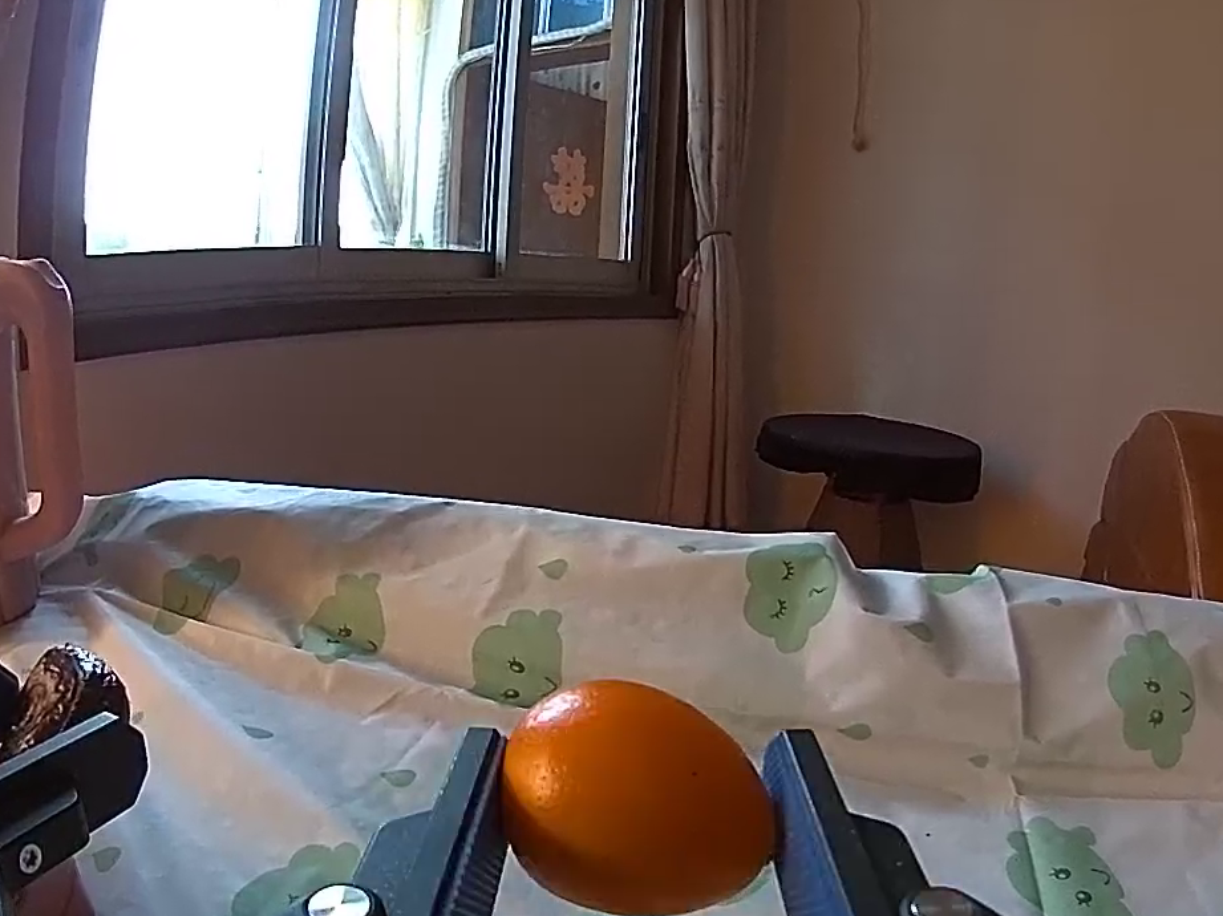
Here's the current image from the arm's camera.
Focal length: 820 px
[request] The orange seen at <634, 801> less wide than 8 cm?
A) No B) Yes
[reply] B
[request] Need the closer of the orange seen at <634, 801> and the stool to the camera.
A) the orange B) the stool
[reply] A
